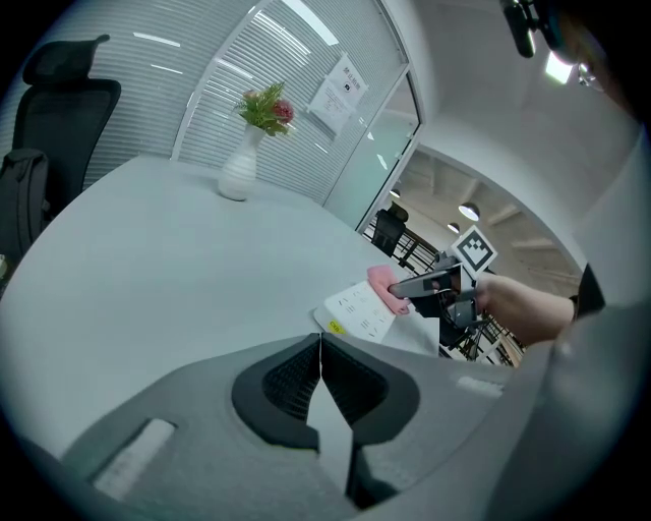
> Is it more than 0.51 feet from the camera to the power strip at (357, 308)? (Y/N)
Y
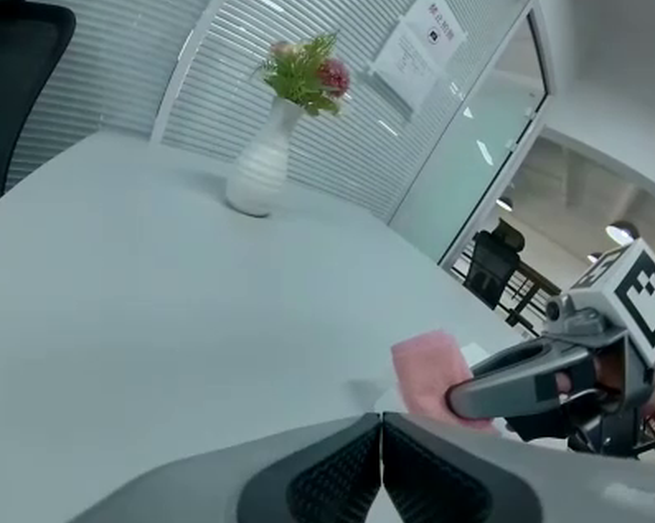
> Is it more than 0.22 feet from the camera to the cloth at (433, 372)? (Y/N)
Y
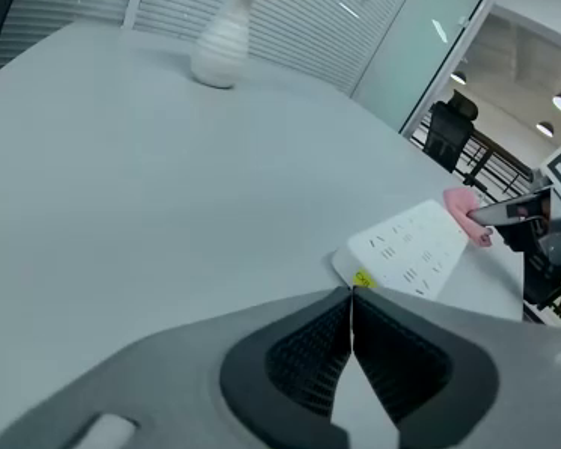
> Is it more than 1 foot from the camera to the power strip at (407, 247)? (Y/N)
N
